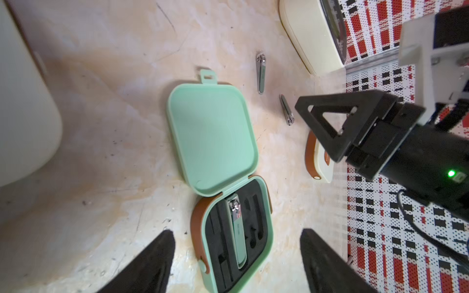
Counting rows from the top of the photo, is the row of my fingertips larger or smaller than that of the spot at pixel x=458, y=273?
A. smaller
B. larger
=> A
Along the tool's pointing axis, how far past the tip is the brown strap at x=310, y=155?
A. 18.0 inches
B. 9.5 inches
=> B
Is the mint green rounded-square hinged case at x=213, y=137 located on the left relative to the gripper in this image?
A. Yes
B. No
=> A
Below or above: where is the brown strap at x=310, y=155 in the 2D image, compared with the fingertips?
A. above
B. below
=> A
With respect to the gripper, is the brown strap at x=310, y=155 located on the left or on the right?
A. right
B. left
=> A
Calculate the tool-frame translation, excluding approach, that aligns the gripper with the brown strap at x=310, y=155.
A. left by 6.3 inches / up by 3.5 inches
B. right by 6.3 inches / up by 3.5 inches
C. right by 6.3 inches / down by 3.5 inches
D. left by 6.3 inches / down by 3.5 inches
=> C
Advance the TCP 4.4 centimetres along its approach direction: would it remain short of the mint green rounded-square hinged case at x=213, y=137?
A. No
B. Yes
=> B
